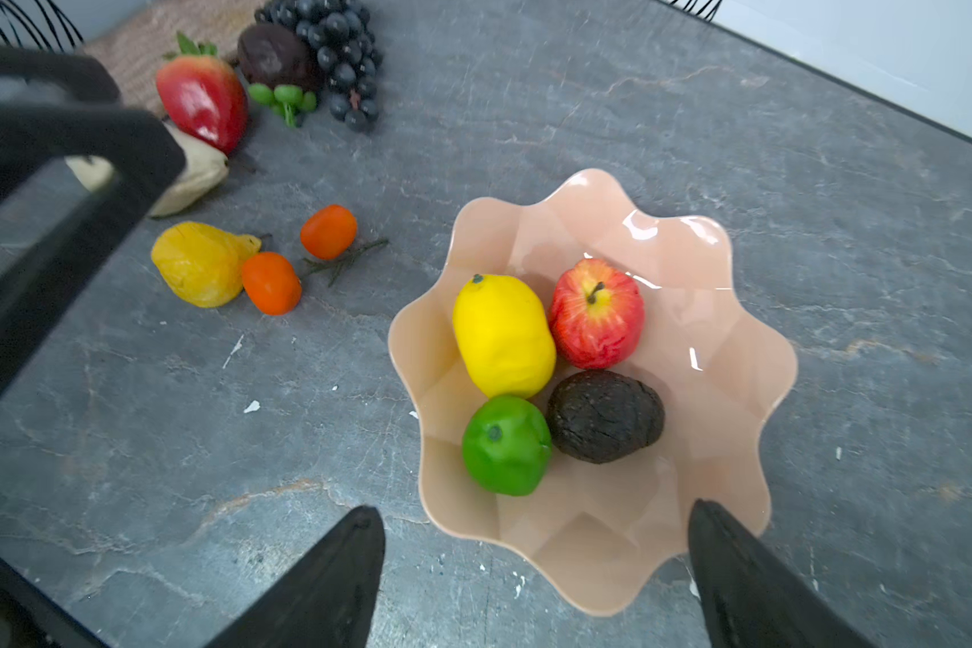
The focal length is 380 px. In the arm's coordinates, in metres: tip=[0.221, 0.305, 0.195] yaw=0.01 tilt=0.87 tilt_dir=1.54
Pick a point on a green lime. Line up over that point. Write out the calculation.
Green lime: pixel (507, 437)
Where the gripper would land: (520, 497)
Offset right in the picture ≈ -0.007 m
Offset up in the picture ≈ 0.027 m
Picture right, in the arm's axes = (cos(yaw), sin(yaw)) = (cos(0.01), sin(0.01)) = (1.000, 0.010)
Picture up, in the arm's axes = (-sin(yaw), cos(yaw)) = (-0.010, 1.000)
Move = offset right × picture right + offset up × picture up = -0.007 × (1.000, 0.010) + 0.027 × (-0.010, 1.000) = (-0.007, 0.027) m
Goal = tip + move = (0.221, 0.305) + (-0.007, 0.027) = (0.214, 0.332) m
Length of the move = √((-0.007)² + 0.027²) = 0.028 m
Lined up before moving (within 0.02 m)? 0.028 ≥ 0.02, so no
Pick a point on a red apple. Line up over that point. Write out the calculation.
Red apple: pixel (599, 314)
Where the gripper would land: (520, 497)
Offset right in the picture ≈ 0.049 m
Offset up in the picture ≈ 0.098 m
Picture right, in the arm's axes = (cos(yaw), sin(yaw)) = (cos(0.01), sin(0.01)) = (1.000, 0.010)
Picture up, in the arm's axes = (-sin(yaw), cos(yaw)) = (-0.010, 1.000)
Move = offset right × picture right + offset up × picture up = 0.049 × (1.000, 0.010) + 0.098 × (-0.010, 1.000) = (0.048, 0.098) m
Goal = tip + move = (0.221, 0.305) + (0.048, 0.098) = (0.269, 0.403) m
Length of the move = √(0.048² + 0.098²) = 0.109 m
Lined up before moving (within 0.02 m)? 0.109 ≥ 0.02, so no
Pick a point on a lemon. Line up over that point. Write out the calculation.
Lemon: pixel (499, 323)
Where the gripper would land: (520, 497)
Offset right in the picture ≈ -0.013 m
Offset up in the picture ≈ 0.085 m
Picture right, in the arm's axes = (cos(yaw), sin(yaw)) = (cos(0.01), sin(0.01)) = (1.000, 0.010)
Picture up, in the arm's axes = (-sin(yaw), cos(yaw)) = (-0.010, 1.000)
Move = offset right × picture right + offset up × picture up = -0.013 × (1.000, 0.010) + 0.085 × (-0.010, 1.000) = (-0.014, 0.085) m
Goal = tip + move = (0.221, 0.305) + (-0.014, 0.085) = (0.207, 0.390) m
Length of the move = √((-0.014)² + 0.085²) = 0.086 m
Lined up before moving (within 0.02 m)? 0.086 ≥ 0.02, so no
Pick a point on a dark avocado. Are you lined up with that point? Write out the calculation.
Dark avocado: pixel (606, 413)
Where the gripper would land: (520, 497)
Offset right in the picture ≈ 0.051 m
Offset up in the picture ≈ 0.041 m
Picture right, in the arm's axes = (cos(yaw), sin(yaw)) = (cos(0.01), sin(0.01)) = (1.000, 0.010)
Picture up, in the arm's axes = (-sin(yaw), cos(yaw)) = (-0.010, 1.000)
Move = offset right × picture right + offset up × picture up = 0.051 × (1.000, 0.010) + 0.041 × (-0.010, 1.000) = (0.051, 0.042) m
Goal = tip + move = (0.221, 0.305) + (0.051, 0.042) = (0.272, 0.347) m
Length of the move = √(0.051² + 0.042²) = 0.066 m
Lined up (within 0.02 m)? 0.066 ≥ 0.02, so no
